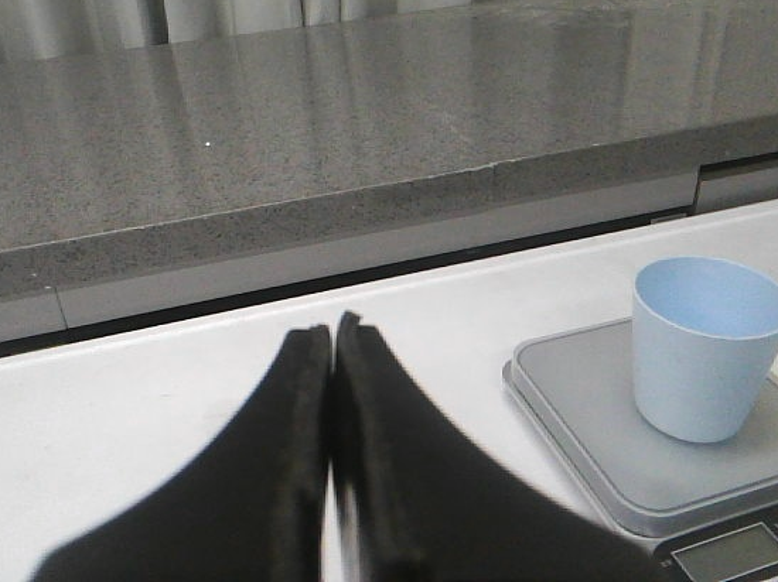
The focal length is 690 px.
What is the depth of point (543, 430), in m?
0.428
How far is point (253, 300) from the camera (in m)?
0.608
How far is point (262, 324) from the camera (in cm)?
57.5
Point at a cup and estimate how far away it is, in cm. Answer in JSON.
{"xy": [705, 349], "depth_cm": 35.1}
